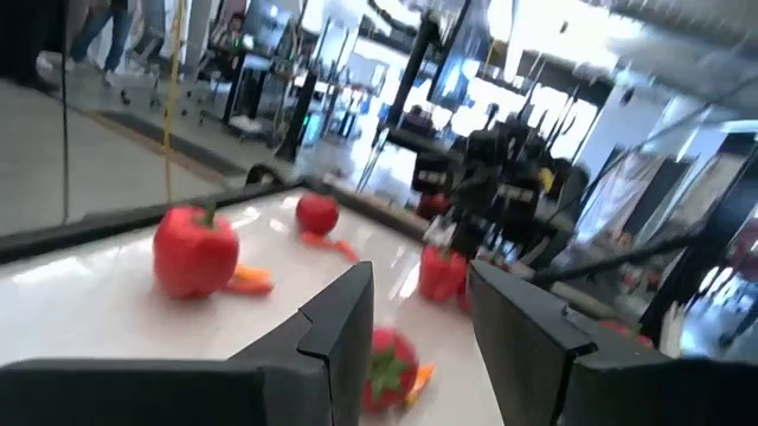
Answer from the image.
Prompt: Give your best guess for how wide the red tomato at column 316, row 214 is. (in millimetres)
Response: 63

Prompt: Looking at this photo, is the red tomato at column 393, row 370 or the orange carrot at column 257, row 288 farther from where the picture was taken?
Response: orange carrot

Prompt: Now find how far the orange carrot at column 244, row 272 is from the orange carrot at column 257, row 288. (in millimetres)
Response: 30

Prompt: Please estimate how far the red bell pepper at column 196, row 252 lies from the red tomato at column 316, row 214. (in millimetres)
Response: 260

